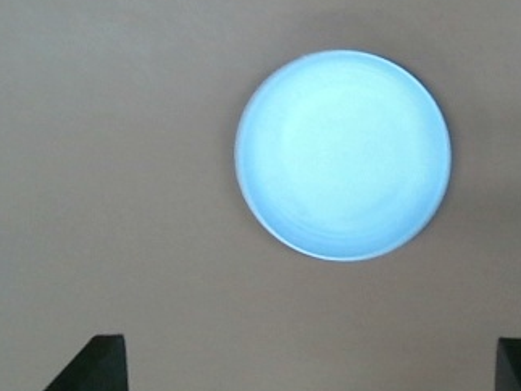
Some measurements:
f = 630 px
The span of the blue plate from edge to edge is 0.203 m.
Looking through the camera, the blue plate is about 0.607 m away.
